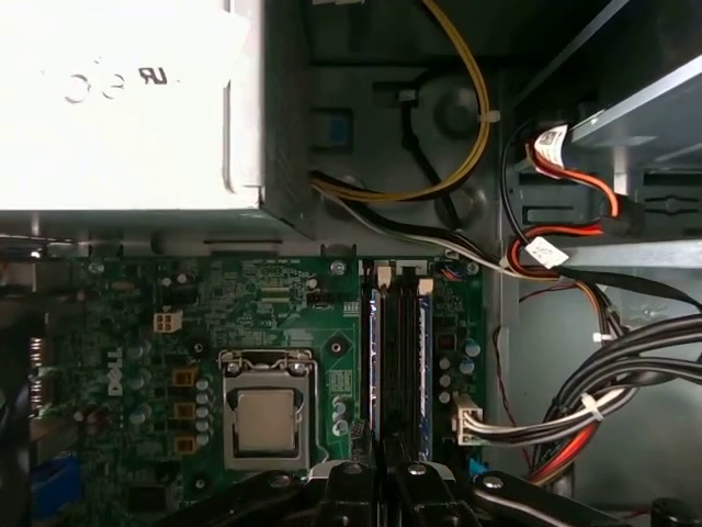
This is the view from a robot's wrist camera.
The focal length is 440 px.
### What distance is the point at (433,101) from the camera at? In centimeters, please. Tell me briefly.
Relative to the camera, the point at (433,101) sits at a depth of 24.5 centimeters.

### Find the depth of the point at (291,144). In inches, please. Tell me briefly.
Relative to the camera, the point at (291,144) sits at a depth of 5.8 inches.

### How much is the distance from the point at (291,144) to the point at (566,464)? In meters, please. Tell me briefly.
The Euclidean distance from the point at (291,144) to the point at (566,464) measures 0.174 meters.

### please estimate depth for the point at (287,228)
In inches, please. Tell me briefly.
The camera sees the point at (287,228) at a depth of 6.3 inches.

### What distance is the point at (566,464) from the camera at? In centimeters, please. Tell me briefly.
The point at (566,464) has a depth from the camera of 18.5 centimeters.

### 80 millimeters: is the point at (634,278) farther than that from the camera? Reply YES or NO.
YES

